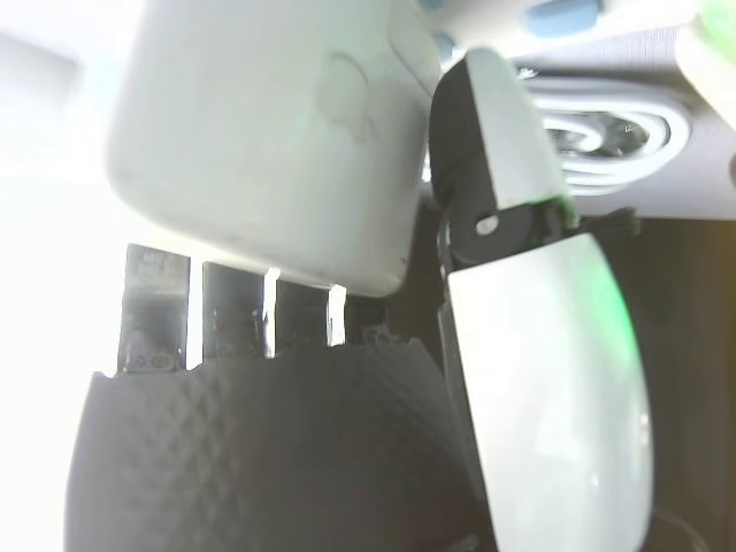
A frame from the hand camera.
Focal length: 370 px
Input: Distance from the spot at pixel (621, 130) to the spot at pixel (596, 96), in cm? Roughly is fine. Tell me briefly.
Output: Straight line: 4 centimeters.
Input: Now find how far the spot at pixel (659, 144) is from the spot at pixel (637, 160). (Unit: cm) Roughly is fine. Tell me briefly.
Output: 1 centimeter
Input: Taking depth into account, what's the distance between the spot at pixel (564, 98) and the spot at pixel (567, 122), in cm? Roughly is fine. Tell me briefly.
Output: Best guess: 1 centimeter.
